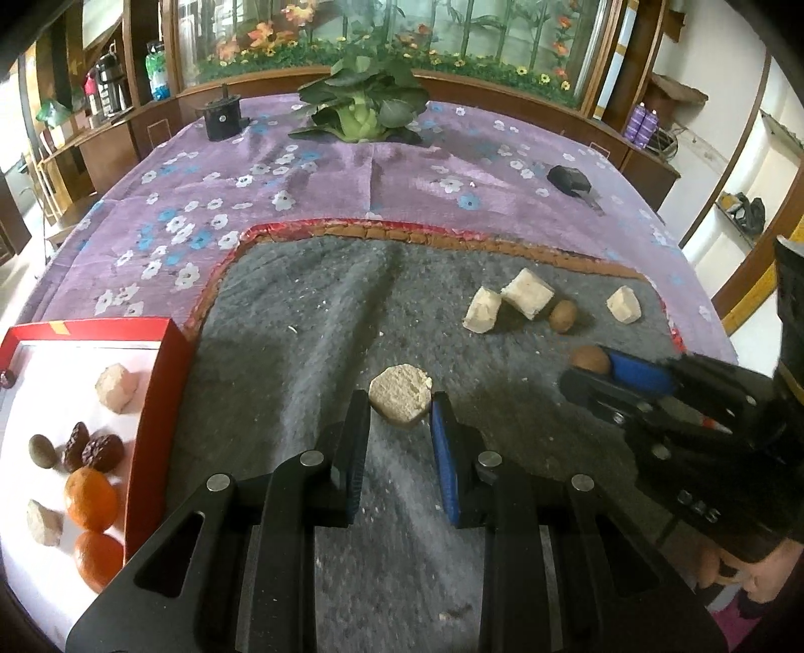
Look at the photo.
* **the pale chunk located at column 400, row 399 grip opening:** 0.9 inches
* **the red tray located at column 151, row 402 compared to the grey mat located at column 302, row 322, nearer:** The red tray
